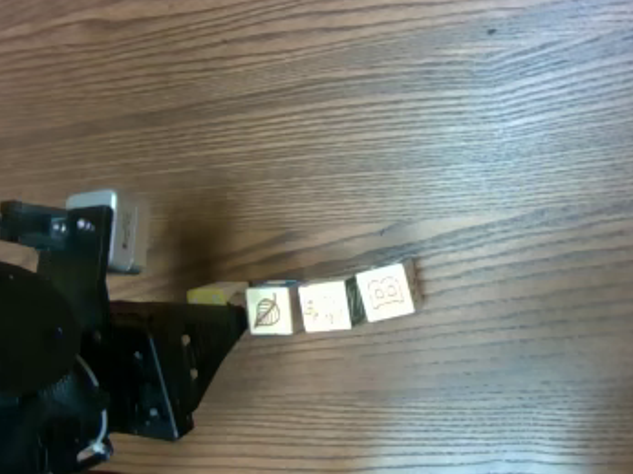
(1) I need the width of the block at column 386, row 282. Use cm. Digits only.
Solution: 3.3
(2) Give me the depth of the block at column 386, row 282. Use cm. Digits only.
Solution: 35.1
